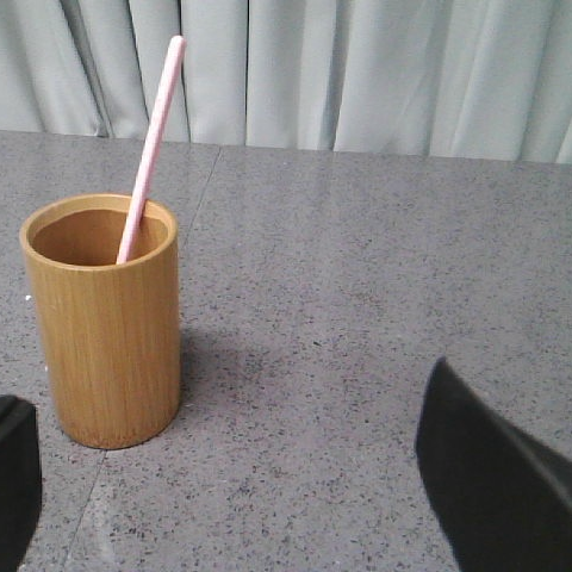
Q: How long is the cup, as best you can tell?
Options: 3.3 cm | 1.6 cm | 7.1 cm | 14.9 cm
A: 14.9 cm
Q: Give the depth of the pale pink chopstick relative to the camera.
Options: 54.5 cm | 31.6 cm
A: 31.6 cm
Q: What's the grasp width for the cup?
Options: 1.6 cm | 16.5 cm | 3.5 cm | 7.5 cm
A: 7.5 cm
